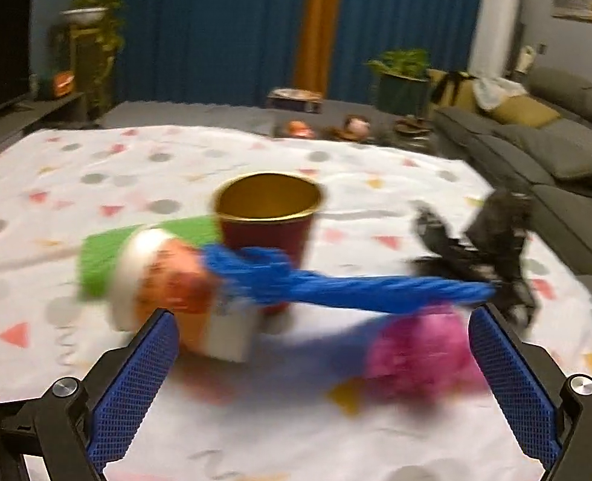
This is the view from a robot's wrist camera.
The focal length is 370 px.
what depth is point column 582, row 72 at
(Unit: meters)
I'd say 1.87 m.
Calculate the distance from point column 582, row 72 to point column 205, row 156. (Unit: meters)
~2.81 m
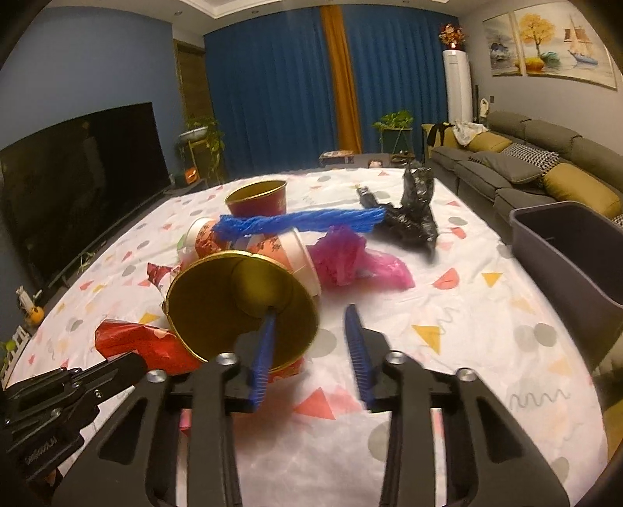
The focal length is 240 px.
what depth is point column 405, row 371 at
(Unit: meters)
I'd say 0.07 m.
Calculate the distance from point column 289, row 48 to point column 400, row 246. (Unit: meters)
~3.36 m
